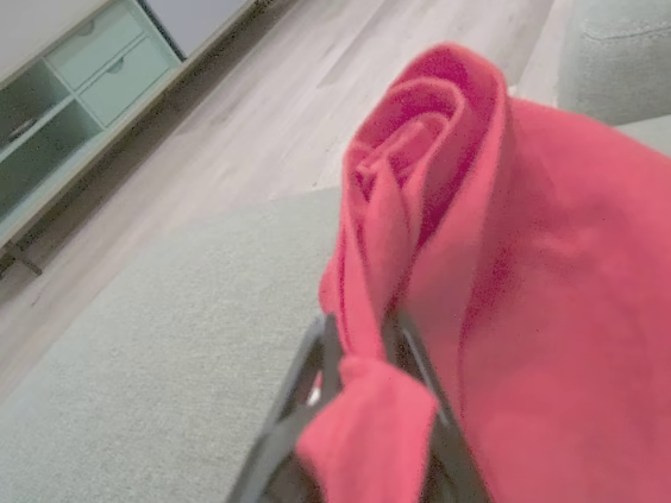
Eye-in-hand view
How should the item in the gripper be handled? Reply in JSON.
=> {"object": "pinkish-red cloth", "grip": "gentle but firm pinch", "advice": "lift slowly and avoid snagging or pulling the fabric"}
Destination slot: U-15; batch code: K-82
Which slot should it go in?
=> Slot U-15
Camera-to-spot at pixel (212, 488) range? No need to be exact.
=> 0.24 m
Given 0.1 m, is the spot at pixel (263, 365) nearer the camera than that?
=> no
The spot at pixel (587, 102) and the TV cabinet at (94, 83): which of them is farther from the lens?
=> the TV cabinet at (94, 83)
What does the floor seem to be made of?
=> It seems to be made of pale wood or wood-look planks.
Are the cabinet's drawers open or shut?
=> The drawers look shut.
